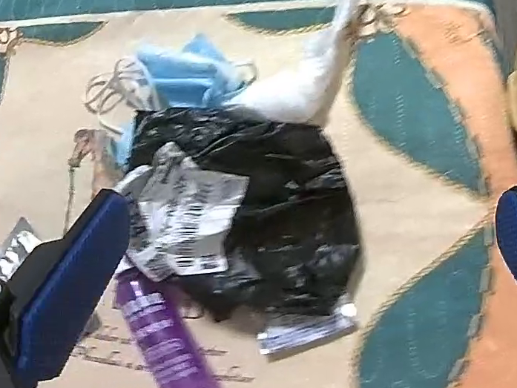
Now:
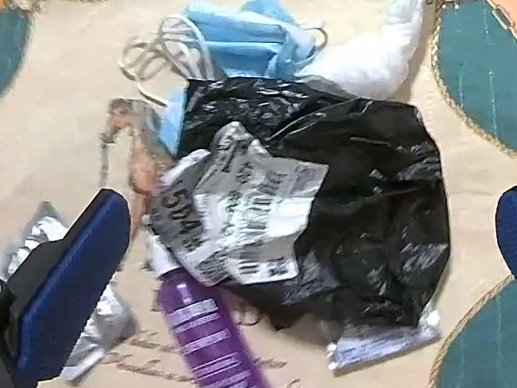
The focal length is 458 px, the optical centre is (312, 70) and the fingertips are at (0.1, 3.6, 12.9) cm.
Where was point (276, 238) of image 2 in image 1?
[206, 237]
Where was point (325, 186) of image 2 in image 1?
[248, 195]
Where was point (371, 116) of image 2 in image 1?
[283, 135]
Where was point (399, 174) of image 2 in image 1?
[308, 184]
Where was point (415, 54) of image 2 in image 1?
[330, 83]
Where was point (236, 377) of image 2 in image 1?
[178, 358]
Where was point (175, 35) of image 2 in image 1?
[129, 74]
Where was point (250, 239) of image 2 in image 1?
[184, 238]
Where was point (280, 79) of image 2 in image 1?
[211, 108]
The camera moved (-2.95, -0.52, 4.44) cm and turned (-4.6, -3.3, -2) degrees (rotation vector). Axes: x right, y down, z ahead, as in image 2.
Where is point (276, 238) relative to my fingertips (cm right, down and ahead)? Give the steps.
Match in image 1: (206, 237)
Lens distortion: too large to triangulate
Estimated depth ≈ 18.5 cm
Right of the camera ≈ -1.5 cm
Down from the camera ≈ 7.1 cm
From the fingertips = (right, down, depth) − fingertips = (-1.5, 7.1, 18.5) − (0.1, 3.6, 12.9) = (-1.6, 3.5, 5.6) cm
Between the fingers? no
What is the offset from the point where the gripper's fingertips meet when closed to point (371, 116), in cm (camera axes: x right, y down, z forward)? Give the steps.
Match in image 1: (283, 135)
Lens distortion: small
Corrected for the turn = (283, 135) rotated by (4.6, 3.3, 2) degrees = (308, 97)
Disparity in x = 308 − 371 = -63 px
Pixels from centre = 308 − 312 = -4 px
Depth = (focal length × move right − pixels from centre × move ahead) / disparity = (458 × (-2.95) − (-4) × 4.44) / (-63) = (-1351.1 − (-17.76)) / (-63) = -1333.34 / (-63) = 21.2 cm
Right of the camera = (x − centre x) × depth / focal length = (371 − 312) × 21.2 / 458 = 2.7 cm
Down from the camera = (y − centre y) × depth / focal length = (116 − 70) × 21.2 / 458 = 2.1 cm
From the fingertips = (right, down, depth) − fingertips = (2.7, 2.1, 21.2) − (0.1, 3.6, 12.9) = (2.6, -1.5, 8.3) cm
Between the fingers? no
